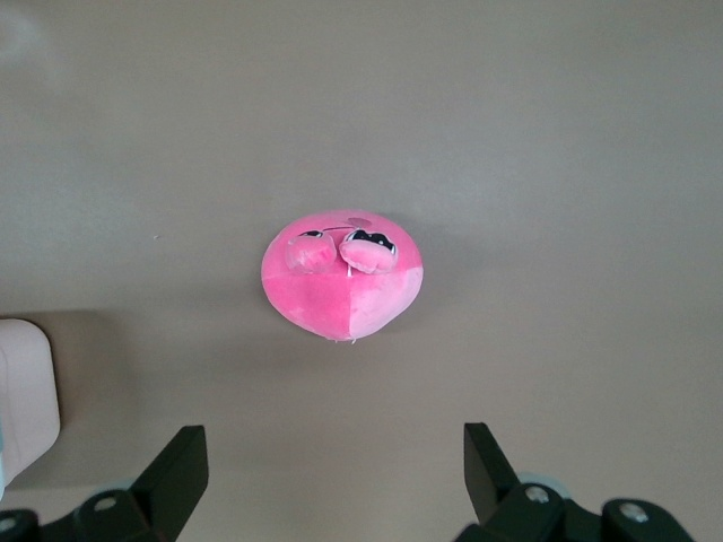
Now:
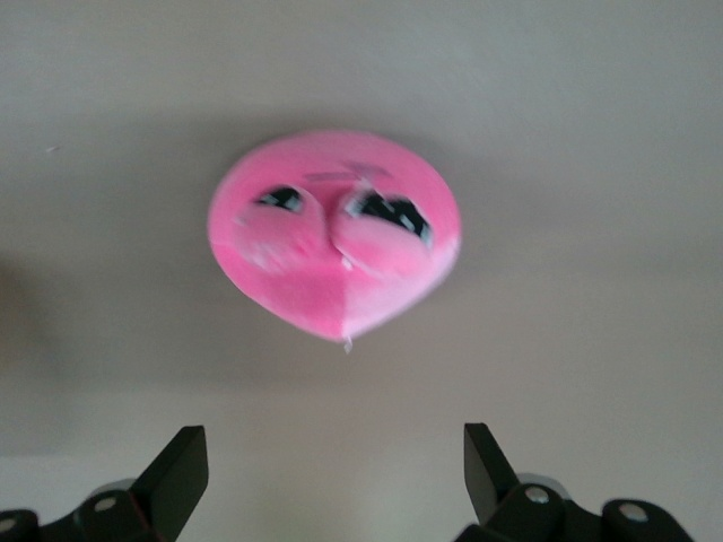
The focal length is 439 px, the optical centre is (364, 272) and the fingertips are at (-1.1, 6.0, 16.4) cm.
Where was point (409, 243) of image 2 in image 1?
[385, 251]
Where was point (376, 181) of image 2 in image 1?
[364, 226]
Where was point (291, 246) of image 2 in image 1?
[319, 252]
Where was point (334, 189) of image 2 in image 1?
[340, 233]
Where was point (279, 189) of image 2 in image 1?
[308, 231]
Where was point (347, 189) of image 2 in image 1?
[347, 232]
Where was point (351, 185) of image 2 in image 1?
[350, 230]
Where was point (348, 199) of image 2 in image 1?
[348, 235]
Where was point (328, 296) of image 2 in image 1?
[339, 296]
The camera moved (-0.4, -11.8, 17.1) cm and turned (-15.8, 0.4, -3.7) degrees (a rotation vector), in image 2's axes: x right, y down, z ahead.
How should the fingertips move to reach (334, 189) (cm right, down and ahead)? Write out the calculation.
Same point in image 1: (340, 233)
Lens distortion: small
Without the rotation = (340, 233) rotated by (15.8, -0.4, 3.7) degrees = (342, 103)
Disparity in y = 103 - 189 = -86 px
Pixels from centre = 103 - 272 = -169 px
Depth = (focal length * move down - pixels from centre * move ahead) / disparity = (439 * (-11.8) - (-169) * 17.1) / (-86) = (-5180.2 - (-2889.9)) / (-86) = -2290.3 / (-86) = 26.6 cm
Right of the camera = (x - centre x) * depth / focal length = (334 - 364) * 26.6 / 439 = -1.8 cm
Down from the camera = (y - centre y) * depth / focal length = (189 - 272) * 26.6 / 439 = -5.0 cm
Offset = (right, down, depth) - fingertips = (-1.8, -5.0, 26.6) - (-1.1, 6.0, 16.4) = (-0.7, -11.0, 10.2) cm
Is that point where the fingertips would close? no
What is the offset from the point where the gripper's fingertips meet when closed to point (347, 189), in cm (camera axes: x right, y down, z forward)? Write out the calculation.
Same point in image 1: (347, 232)
Lens distortion: small
Without the rotation = (347, 232) rotated by (15.8, -0.4, 3.7) degrees = (350, 102)
Disparity in y = 102 - 189 = -87 px
Pixels from centre = 102 - 272 = -170 px
Depth = (focal length * move down - pixels from centre * move ahead) / disparity = (439 * (-11.8) - (-170) * 17.1) / (-87) = (-5180.2 - (-2907)) / (-87) = -2273.2 / (-87) = 26.1 cm
Right of the camera = (x - centre x) * depth / focal length = (347 - 364) * 26.1 / 439 = -1.0 cm
Down from the camera = (y - centre y) * depth / focal length = (189 - 272) * 26.1 / 439 = -4.9 cm
Offset = (right, down, depth) - fingertips = (-1.0, -4.9, 26.1) - (-1.1, 6.0, 16.4) = (0.1, -10.9, 9.7) cm
Is that point where the fingertips would close? no
